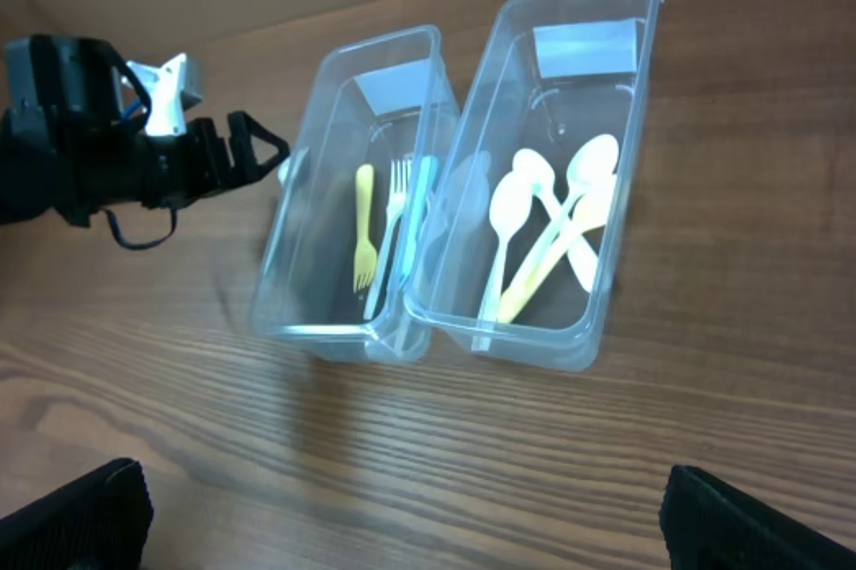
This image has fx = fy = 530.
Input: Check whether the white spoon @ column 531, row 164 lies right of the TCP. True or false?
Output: True
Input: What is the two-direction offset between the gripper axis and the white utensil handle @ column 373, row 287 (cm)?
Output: Left by 3.2 centimeters / down by 13.4 centimeters
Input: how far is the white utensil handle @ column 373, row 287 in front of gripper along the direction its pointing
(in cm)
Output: ~39.1 centimeters
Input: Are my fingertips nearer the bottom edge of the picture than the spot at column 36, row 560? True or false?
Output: False
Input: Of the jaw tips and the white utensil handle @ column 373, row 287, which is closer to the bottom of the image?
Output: The jaw tips
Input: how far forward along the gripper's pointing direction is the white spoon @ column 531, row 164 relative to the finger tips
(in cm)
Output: ~42.0 centimeters
